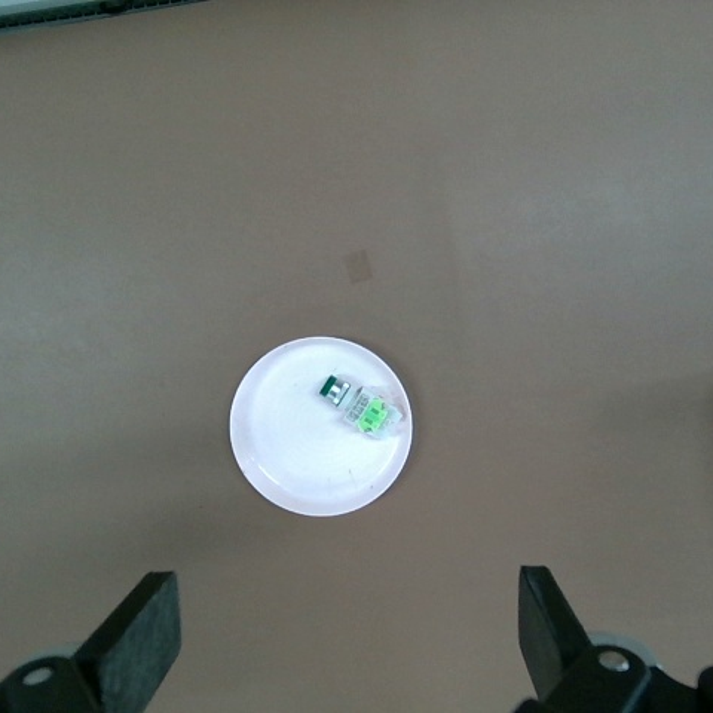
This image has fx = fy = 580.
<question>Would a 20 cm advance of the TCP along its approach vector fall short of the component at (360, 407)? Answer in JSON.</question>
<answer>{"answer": true}</answer>
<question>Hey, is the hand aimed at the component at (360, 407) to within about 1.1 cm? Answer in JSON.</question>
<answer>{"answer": false}</answer>
